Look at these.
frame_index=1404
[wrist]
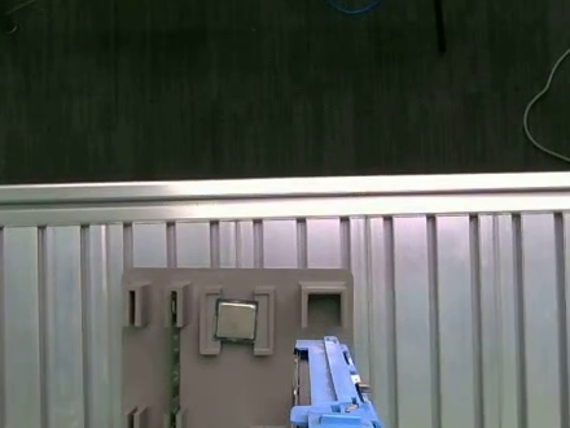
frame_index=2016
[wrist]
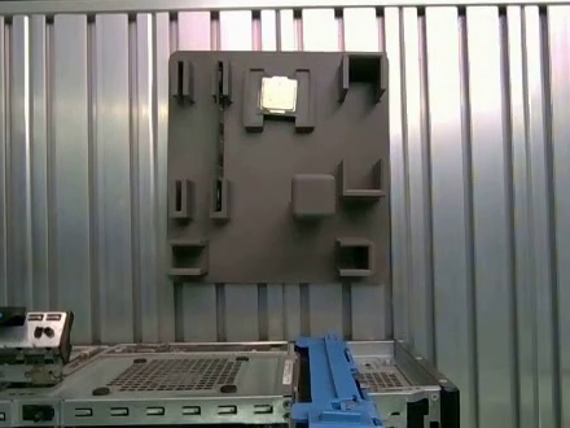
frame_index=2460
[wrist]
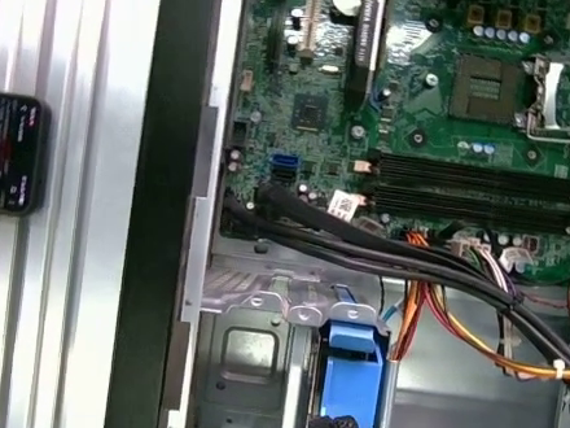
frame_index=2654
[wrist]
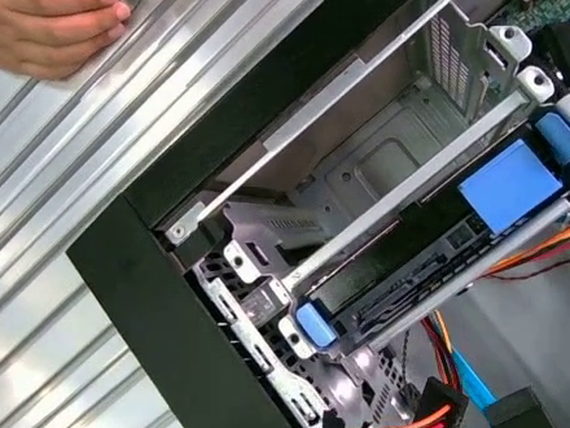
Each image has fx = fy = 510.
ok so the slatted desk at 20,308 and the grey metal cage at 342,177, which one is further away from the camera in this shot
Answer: slatted desk
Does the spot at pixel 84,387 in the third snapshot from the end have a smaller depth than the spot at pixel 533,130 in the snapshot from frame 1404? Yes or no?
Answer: yes
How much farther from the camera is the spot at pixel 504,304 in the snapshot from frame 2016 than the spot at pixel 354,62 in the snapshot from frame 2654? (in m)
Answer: 0.302
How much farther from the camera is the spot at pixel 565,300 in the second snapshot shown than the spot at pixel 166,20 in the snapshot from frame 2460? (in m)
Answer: 0.298
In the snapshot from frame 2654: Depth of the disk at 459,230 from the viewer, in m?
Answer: 0.178
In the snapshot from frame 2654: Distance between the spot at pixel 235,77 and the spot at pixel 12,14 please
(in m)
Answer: 0.161
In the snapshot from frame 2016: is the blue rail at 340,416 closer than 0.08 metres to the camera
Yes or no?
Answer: no
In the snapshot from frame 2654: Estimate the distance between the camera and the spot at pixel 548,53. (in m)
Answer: 0.244
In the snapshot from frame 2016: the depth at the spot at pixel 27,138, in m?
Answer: 0.496
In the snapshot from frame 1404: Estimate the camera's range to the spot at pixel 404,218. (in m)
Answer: 0.468
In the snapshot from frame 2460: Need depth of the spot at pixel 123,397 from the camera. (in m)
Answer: 0.175
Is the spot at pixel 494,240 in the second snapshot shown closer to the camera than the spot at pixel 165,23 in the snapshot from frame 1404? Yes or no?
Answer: yes
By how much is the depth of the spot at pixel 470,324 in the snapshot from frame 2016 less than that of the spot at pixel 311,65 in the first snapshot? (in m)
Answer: 0.841
